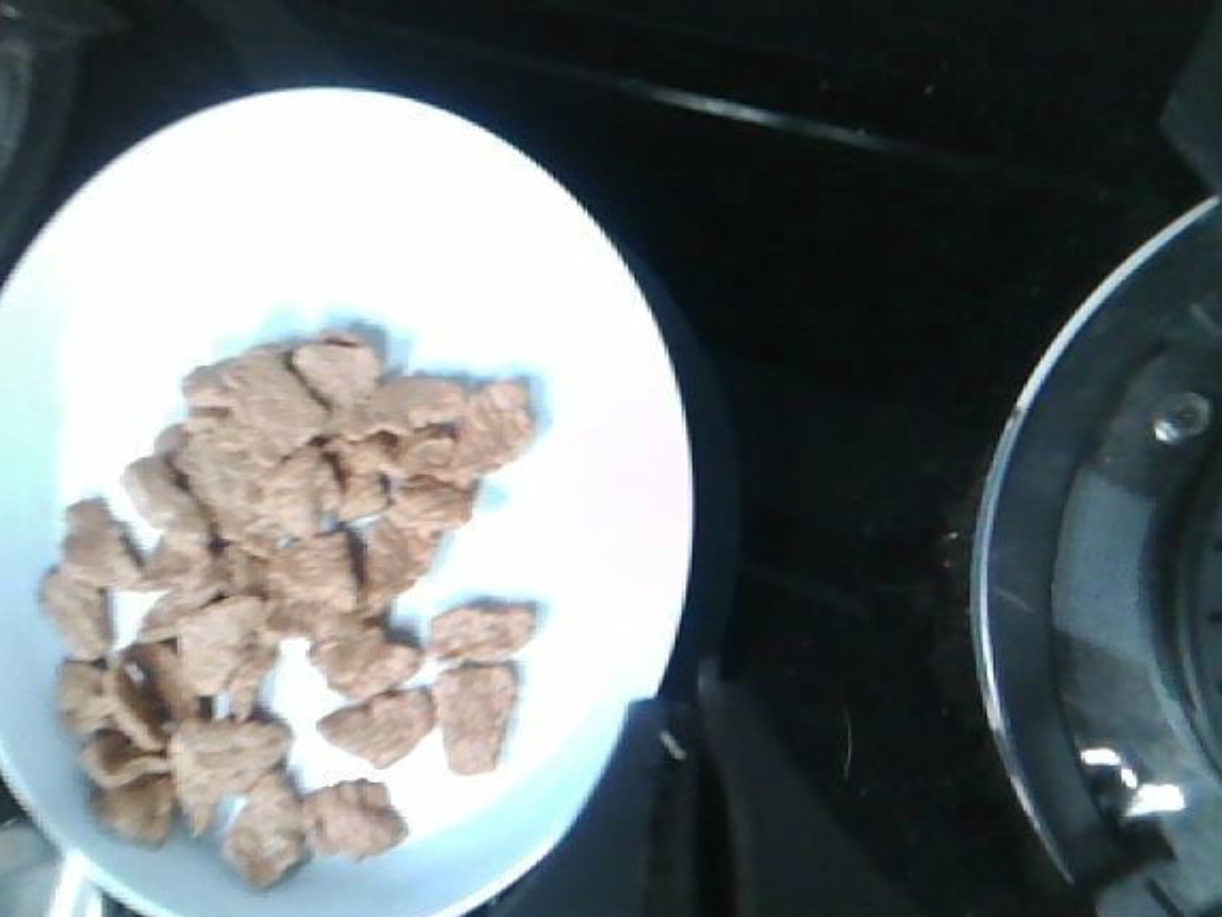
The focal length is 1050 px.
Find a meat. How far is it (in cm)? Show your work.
Position in the image: (379, 727)
Edges: (339, 747), (432, 711)
Size in the image = sqrt((432 - 339)^2 + (747 - 711)^2) = 100 px
Real size ≈ 2.3 cm
Distance = focal length * real size / size in the image = 1050 * 2.3 / 100 = 24.1 cm
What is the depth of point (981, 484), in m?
0.214
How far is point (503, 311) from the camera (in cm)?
23.7
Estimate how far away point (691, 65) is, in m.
0.236
